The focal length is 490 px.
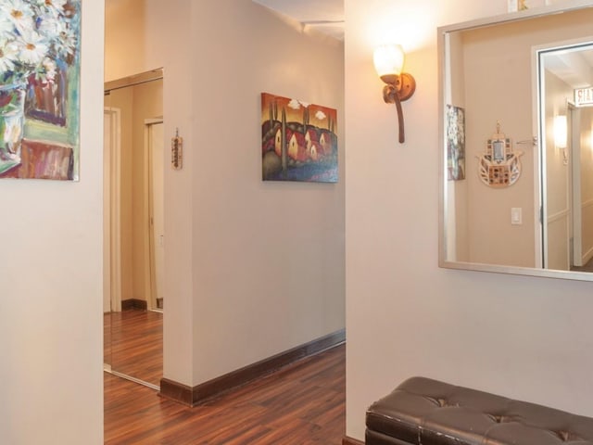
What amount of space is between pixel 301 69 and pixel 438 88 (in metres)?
2.17

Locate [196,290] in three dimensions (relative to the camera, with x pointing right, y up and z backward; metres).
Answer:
(-0.67, -0.46, -3.28)

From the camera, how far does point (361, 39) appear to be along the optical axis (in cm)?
245

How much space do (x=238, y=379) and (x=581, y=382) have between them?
232 centimetres

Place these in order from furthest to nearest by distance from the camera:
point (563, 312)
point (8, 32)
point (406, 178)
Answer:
point (406, 178) > point (563, 312) > point (8, 32)

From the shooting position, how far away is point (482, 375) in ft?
7.00

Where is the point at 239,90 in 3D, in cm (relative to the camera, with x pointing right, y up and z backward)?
(-42, 96, -358)

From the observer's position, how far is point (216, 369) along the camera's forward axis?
134 inches

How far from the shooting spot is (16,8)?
161 cm

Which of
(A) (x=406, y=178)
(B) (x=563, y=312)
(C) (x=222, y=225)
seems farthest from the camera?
(C) (x=222, y=225)

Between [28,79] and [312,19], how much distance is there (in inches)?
112

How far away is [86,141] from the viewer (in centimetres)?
183

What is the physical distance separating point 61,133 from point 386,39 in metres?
1.52

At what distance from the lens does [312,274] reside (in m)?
4.33

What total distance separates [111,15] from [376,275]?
288 cm

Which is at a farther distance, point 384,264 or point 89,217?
point 384,264

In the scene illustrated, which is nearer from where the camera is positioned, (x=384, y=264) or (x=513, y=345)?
(x=513, y=345)

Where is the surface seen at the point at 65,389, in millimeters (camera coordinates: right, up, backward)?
(-840, -608, -1784)

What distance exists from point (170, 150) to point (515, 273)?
2.31 metres

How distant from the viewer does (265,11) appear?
149 inches

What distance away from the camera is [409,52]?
2.30m

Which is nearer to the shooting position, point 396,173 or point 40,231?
point 40,231

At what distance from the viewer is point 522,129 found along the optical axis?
6.35ft
